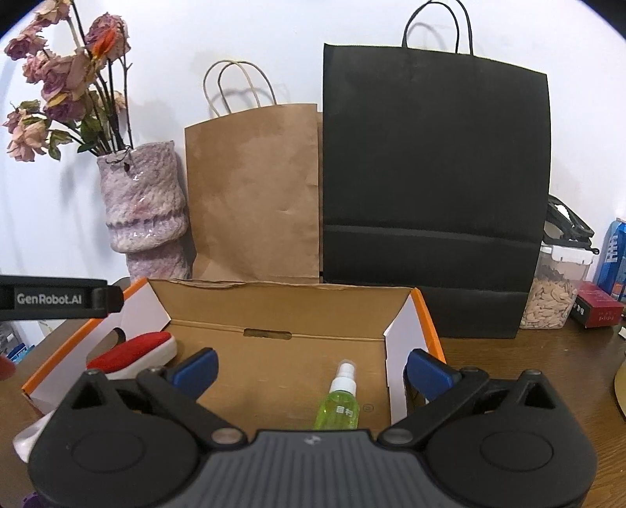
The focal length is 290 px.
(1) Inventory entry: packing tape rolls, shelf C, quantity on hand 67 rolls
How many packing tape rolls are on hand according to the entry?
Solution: 67 rolls
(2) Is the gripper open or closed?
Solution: It is open.
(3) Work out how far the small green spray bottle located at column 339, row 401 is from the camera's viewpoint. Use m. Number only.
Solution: 0.21
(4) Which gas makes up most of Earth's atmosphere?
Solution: Nitrogen
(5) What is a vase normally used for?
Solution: It is used to hold and display flowers.
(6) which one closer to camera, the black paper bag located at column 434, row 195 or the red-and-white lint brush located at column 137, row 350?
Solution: red-and-white lint brush
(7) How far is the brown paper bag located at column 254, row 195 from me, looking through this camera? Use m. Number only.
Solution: 0.34
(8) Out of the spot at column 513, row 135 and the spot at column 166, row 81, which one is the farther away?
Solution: spot at column 166, row 81
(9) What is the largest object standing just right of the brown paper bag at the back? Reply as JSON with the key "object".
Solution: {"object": "black paper bag"}
